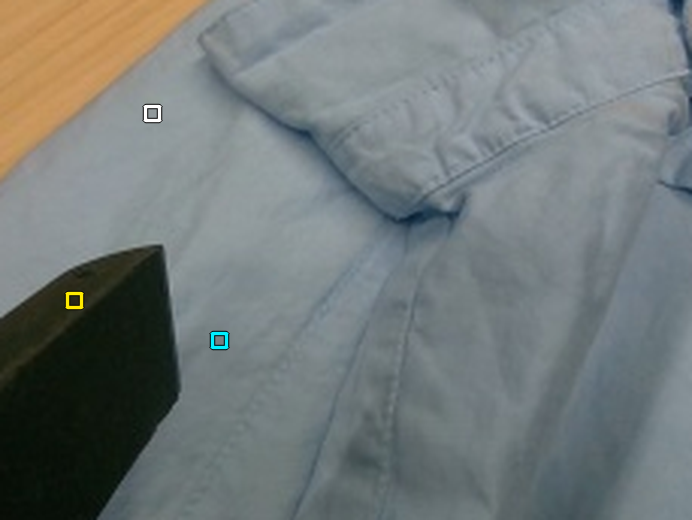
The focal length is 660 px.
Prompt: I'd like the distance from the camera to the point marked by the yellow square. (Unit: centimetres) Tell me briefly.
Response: Estimated at 7.9 centimetres.

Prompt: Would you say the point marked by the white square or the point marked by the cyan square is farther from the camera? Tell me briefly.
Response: The point marked by the white square is more distant.

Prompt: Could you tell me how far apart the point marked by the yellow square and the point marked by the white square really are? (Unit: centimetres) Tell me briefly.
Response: That's roughly 10.6 centimetres.

